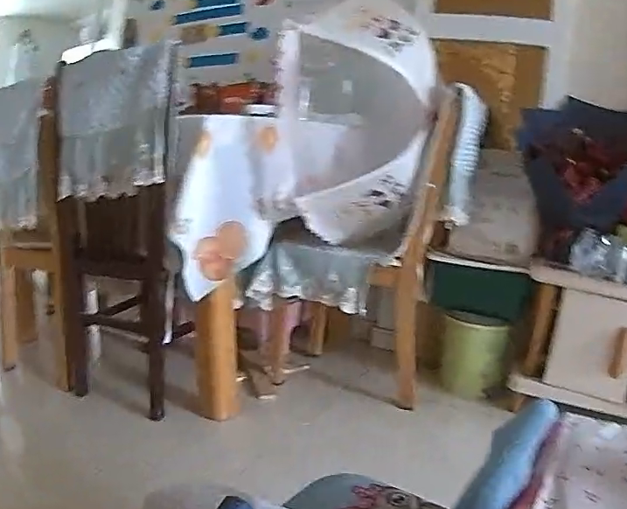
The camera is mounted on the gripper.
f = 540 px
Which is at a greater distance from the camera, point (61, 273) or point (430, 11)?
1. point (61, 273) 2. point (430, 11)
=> 2.
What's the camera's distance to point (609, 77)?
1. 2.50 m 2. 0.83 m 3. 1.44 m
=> 3.
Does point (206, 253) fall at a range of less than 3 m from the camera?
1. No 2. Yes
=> 2.
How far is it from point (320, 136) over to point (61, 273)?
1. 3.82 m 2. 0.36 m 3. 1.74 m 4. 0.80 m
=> 4.
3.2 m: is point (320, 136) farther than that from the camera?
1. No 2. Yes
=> 1.
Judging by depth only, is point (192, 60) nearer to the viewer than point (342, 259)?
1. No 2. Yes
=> 1.
